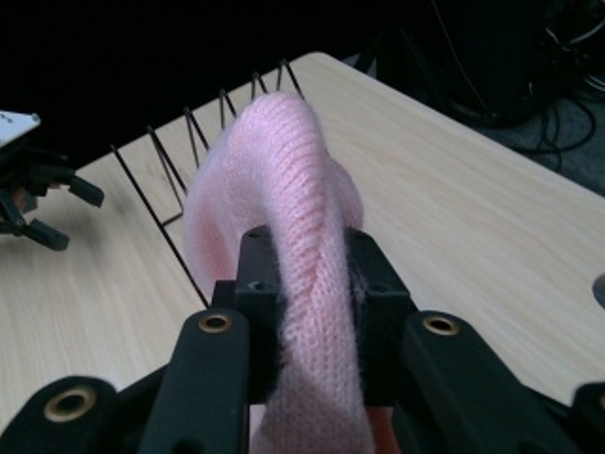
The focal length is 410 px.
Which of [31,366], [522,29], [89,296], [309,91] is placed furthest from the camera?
[522,29]

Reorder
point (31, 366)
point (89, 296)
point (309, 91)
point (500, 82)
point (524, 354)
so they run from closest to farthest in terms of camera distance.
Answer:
point (524, 354), point (31, 366), point (89, 296), point (309, 91), point (500, 82)

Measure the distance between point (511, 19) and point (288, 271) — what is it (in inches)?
56.22

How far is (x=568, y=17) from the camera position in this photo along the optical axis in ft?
4.440

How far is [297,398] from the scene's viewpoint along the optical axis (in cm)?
7.7

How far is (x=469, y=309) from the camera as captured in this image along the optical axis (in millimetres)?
364

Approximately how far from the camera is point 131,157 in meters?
0.562

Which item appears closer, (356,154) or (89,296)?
(89,296)

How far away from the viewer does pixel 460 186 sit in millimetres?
453

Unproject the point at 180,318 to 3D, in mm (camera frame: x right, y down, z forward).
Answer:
(-119, 90, 391)

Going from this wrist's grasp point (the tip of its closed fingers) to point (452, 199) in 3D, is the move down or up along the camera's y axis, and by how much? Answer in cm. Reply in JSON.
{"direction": "up", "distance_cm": 3.7}

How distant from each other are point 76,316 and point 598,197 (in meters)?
0.534

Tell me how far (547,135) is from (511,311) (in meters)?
1.324

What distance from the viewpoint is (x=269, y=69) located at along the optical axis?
1365 millimetres

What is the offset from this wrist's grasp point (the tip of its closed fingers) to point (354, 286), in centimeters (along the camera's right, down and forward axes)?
(1.3, 0.4, -2.6)

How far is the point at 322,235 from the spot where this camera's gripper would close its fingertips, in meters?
0.030

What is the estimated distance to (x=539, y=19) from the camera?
1.193 meters

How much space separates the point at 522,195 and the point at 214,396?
1.474 feet

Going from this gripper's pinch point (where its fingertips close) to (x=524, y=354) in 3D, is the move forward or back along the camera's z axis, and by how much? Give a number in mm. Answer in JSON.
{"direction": "forward", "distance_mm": 223}

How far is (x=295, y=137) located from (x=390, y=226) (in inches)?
13.82

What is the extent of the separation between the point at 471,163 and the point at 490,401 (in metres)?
0.455

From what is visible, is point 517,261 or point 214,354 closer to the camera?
point 214,354

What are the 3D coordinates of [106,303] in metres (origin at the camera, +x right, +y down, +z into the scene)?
(-0.206, 0.081, 0.413)

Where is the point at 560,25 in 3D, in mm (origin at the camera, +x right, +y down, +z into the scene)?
(796, -626, 1356)

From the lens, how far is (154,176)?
1.736ft

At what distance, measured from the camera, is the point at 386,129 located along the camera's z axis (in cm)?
52.7
